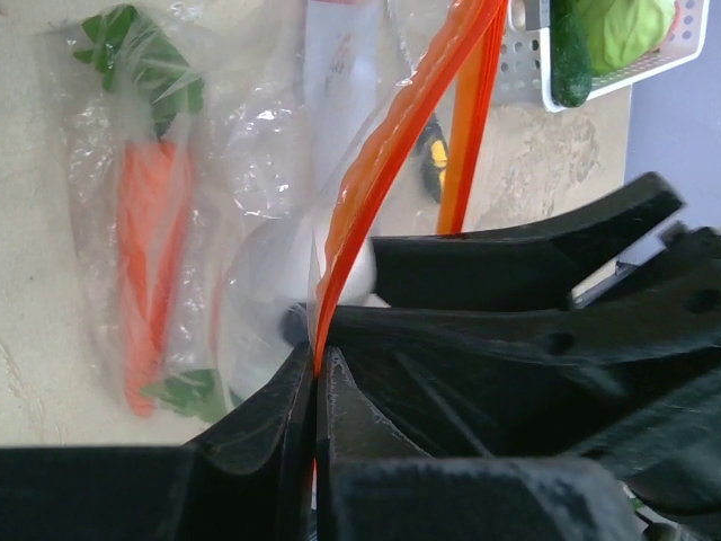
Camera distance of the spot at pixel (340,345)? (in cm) 15.4 cm.
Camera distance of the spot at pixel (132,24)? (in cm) 27.5 cm.
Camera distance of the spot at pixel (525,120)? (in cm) 51.6 cm.
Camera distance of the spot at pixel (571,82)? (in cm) 39.3 cm.
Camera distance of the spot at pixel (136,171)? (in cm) 29.5 cm.
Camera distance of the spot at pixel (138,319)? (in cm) 31.6 cm.
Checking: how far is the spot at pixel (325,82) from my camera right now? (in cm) 35.7 cm.
